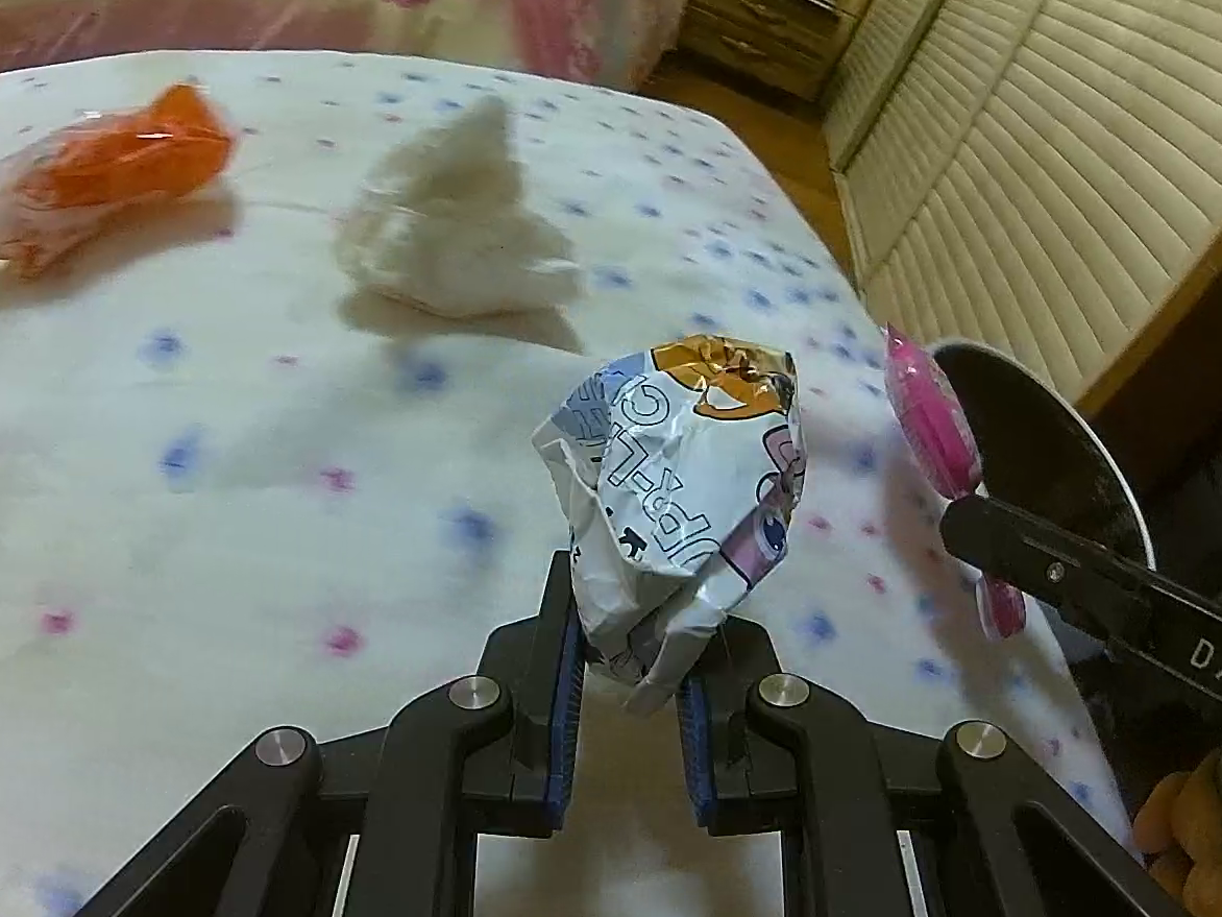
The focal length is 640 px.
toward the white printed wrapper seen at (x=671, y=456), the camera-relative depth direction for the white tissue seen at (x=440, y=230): closer
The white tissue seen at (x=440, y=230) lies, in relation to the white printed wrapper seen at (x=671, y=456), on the left side of it in the image.
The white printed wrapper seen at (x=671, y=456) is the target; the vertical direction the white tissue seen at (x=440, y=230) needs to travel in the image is down.
